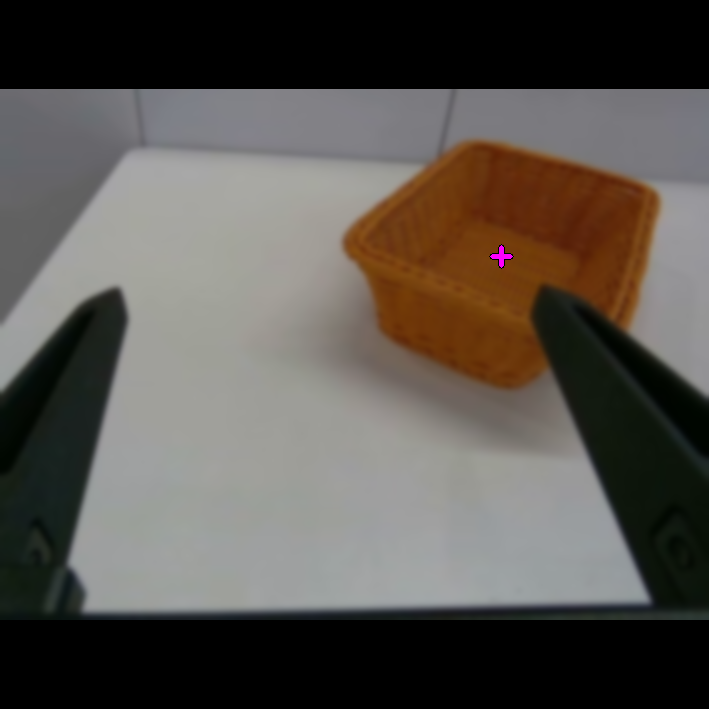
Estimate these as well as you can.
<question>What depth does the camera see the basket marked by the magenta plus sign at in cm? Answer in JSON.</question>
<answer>{"result_cm": 54.9}</answer>
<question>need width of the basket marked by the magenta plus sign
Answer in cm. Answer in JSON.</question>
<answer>{"result_cm": 20.9}</answer>
